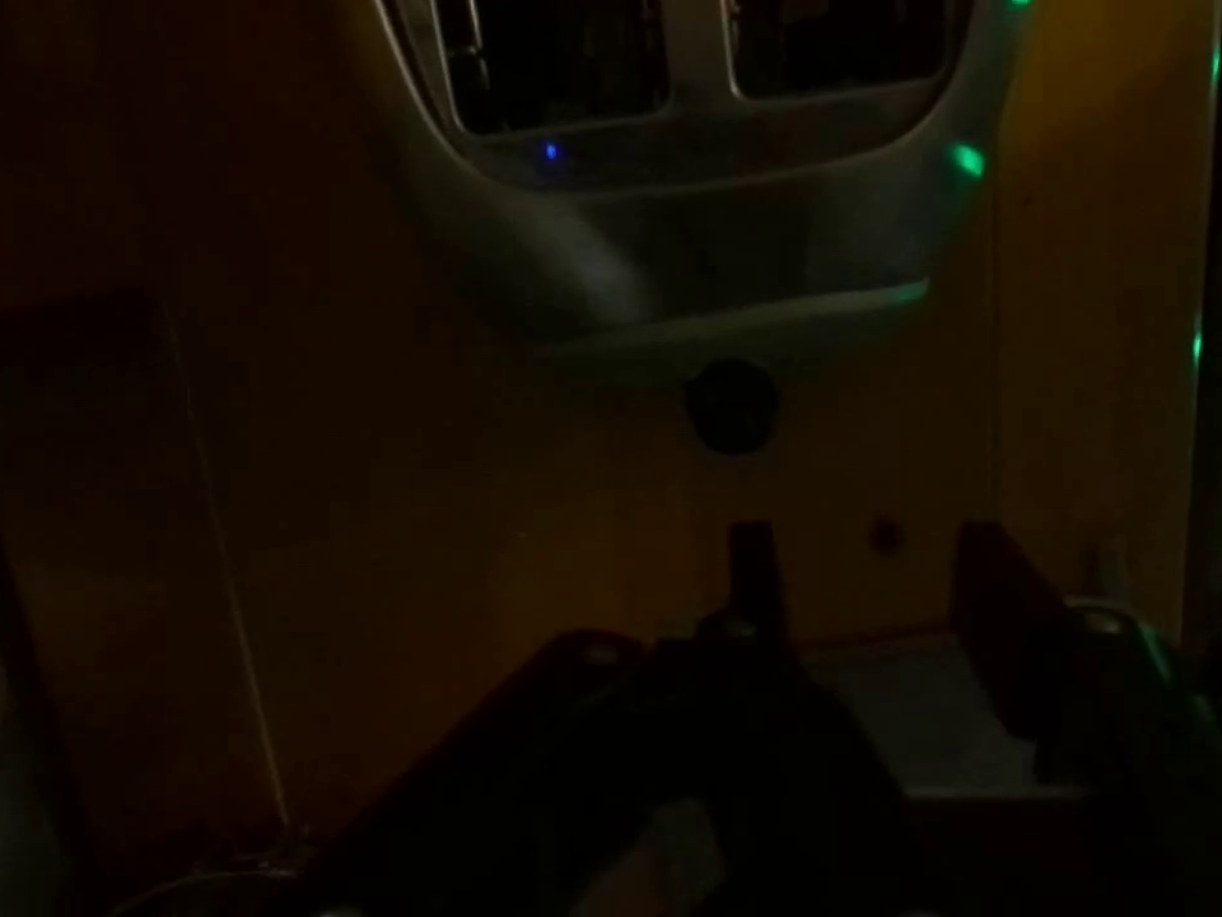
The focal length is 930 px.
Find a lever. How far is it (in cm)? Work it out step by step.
Pixel: (732, 406)
Edge pixels: (692, 429), (775, 385)
Apparent size = √((775 - 692)² + (429 - 385)²) = 94 px
Real size ≈ 2.1 cm
Depth = focal length × real size / apparent size = 930 × 2.1 / 94 = 20.8 cm
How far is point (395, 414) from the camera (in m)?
0.355
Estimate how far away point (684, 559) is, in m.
0.377
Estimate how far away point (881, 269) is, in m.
0.186
